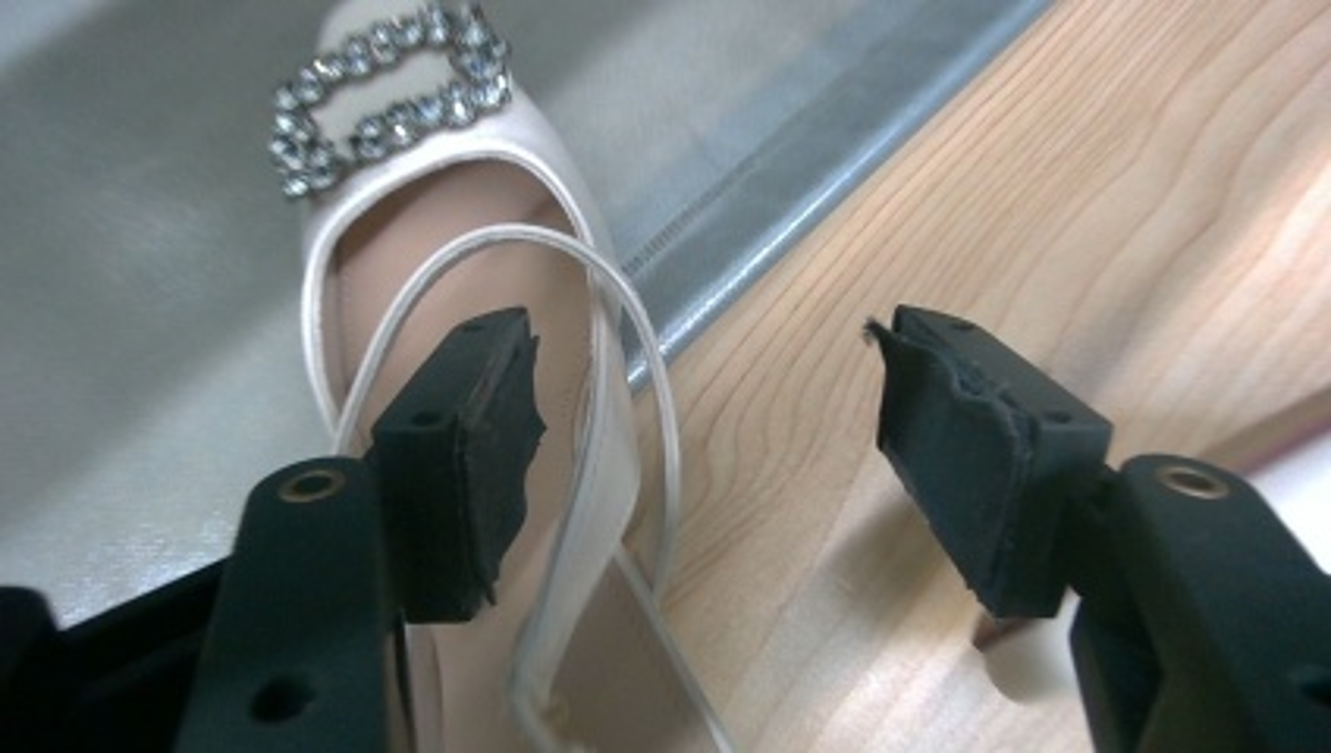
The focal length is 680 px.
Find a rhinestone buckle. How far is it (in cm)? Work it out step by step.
Position in the image: (302, 95)
Edges: (271, 142), (500, 39)
Size in the image = √((500 - 271)² + (142 - 39)²) = 251 px
Physical size ≈ 7.5 cm
Depth = focal length × physical size / size in the image = 680 × 7.5 / 251 = 20.3 cm
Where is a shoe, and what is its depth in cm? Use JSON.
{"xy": [456, 227], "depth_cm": 19.2}
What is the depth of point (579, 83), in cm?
20.8
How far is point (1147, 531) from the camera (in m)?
0.07
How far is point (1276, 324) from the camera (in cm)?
18.6
